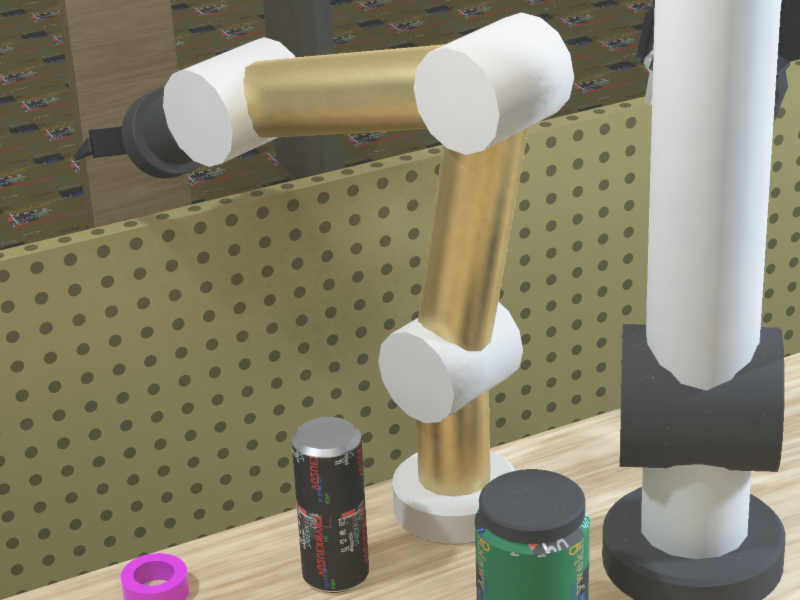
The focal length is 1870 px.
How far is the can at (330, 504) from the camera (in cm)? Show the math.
Actual span ≈ 5.1 cm
Endpoints: (297, 506), (364, 503)
Apparent span = √((364 − 297)² + (506 − 503)²) = 67 px
Distance from the camera = focal length × actual span / apparent span = 1870 × 5.1 / 67 = 142.3 cm
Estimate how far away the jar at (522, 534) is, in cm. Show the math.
Actual span ≈ 8.2 cm
Endpoints: (475, 534), (589, 534)
Apparent span = 589 − 475 = 114 px
Distance from the camera = focal length × actual span / apparent span = 1870 × 8.2 / 114 = 134.5 cm
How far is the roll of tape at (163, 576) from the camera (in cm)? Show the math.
Actual span ≈ 5.2 cm
Endpoints: (121, 576), (187, 576)
Apparent span = 187 − 121 = 66 px
Distance from the camera = focal length × actual span / apparent span = 1870 × 5.2 / 66 = 147.3 cm
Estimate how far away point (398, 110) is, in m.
1.35
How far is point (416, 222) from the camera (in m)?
1.79
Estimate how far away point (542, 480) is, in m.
1.36
